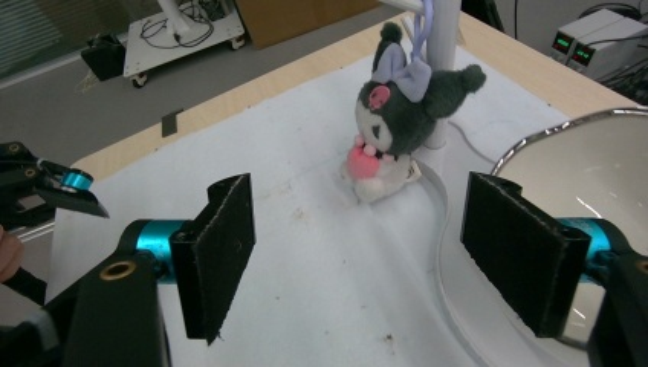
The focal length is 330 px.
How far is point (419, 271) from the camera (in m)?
0.246
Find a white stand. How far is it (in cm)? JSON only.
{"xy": [153, 51], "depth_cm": 176.8}
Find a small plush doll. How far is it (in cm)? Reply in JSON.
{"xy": [410, 95], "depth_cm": 22.1}
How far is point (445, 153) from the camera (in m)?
0.290
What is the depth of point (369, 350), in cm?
22.2
